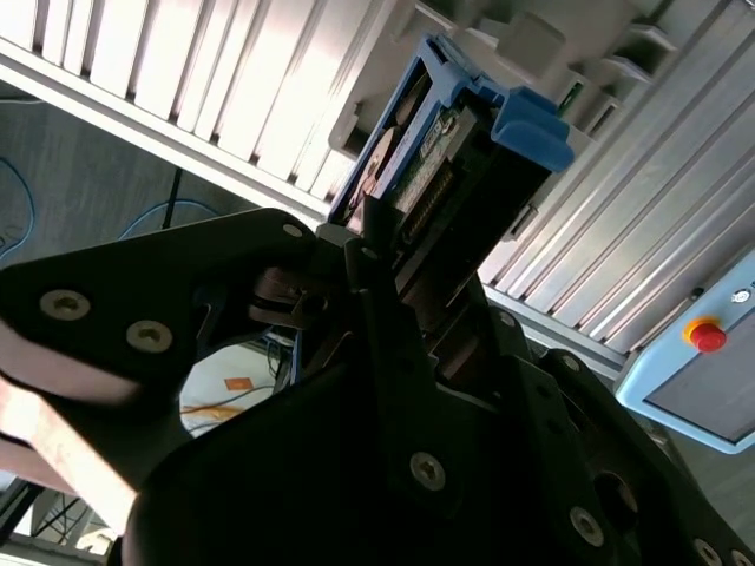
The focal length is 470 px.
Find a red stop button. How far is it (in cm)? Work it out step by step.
Location: (706, 336)
Endpoints: (696, 326), (719, 348)
Size in pixels = √((719 - 696)² + (348 - 326)²) = 32 px
True size ≈ 3.0 cm
Distance = focal length × true size / size in pixels = 470 × 3.0 / 32 = 44.1 cm
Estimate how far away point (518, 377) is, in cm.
9.5
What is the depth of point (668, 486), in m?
0.09
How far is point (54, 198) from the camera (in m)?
1.36
